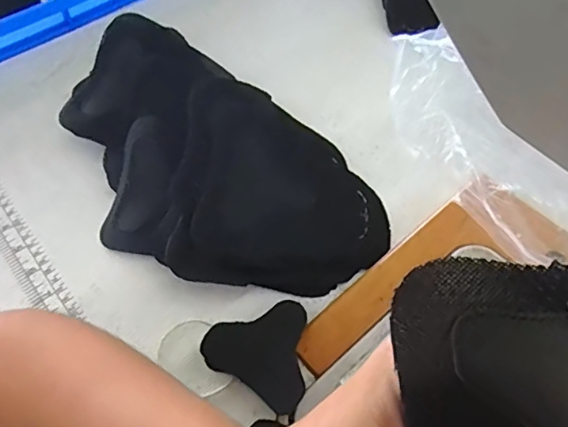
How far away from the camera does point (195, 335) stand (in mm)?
365

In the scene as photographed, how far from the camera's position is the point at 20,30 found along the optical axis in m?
0.543

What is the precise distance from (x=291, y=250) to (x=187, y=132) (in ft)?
0.382

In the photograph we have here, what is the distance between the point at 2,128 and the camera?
0.489 m

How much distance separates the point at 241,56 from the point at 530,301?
17.45 inches

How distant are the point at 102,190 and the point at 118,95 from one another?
3.13 inches

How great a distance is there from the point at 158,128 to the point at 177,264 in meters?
0.120

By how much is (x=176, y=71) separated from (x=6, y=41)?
0.793 feet

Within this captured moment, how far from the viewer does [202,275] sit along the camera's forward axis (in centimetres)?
35.1

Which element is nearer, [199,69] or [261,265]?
[261,265]

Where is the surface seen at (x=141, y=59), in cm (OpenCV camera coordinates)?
(-11.9, -12.9, 44.4)

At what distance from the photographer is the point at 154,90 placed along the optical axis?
16.80 inches

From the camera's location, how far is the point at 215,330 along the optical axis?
34.5 cm

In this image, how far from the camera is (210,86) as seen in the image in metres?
0.401

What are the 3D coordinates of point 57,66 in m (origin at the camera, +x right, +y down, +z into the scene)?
(-0.230, -0.149, 0.539)

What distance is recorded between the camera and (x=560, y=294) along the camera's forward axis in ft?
0.523

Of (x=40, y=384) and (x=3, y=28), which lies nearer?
(x=40, y=384)

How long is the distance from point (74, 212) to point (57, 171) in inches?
1.76

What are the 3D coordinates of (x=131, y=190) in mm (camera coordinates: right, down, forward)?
(-118, -18, 411)

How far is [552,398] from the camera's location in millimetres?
147

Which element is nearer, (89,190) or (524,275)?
(524,275)

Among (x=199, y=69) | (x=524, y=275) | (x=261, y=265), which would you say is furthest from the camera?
(x=199, y=69)

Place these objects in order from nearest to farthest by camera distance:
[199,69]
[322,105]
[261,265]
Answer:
1. [261,265]
2. [199,69]
3. [322,105]
